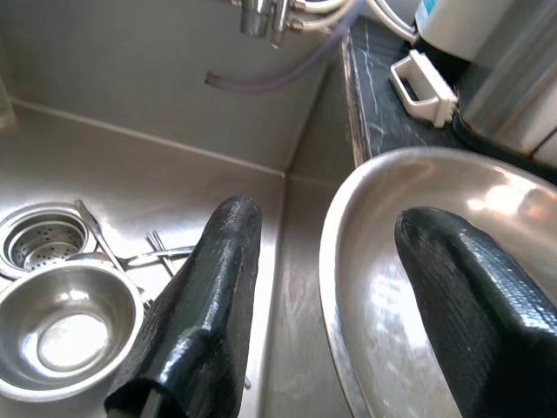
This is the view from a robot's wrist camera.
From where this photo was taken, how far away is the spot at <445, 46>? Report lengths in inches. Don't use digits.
thirteen inches
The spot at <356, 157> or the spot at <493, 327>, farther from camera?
the spot at <356, 157>
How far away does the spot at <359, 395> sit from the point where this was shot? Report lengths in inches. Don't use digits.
three inches
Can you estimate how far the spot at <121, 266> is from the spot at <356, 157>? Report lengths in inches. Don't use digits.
twelve inches
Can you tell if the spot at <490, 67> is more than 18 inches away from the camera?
no
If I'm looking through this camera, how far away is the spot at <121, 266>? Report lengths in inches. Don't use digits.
fifteen inches
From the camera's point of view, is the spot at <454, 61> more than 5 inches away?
yes
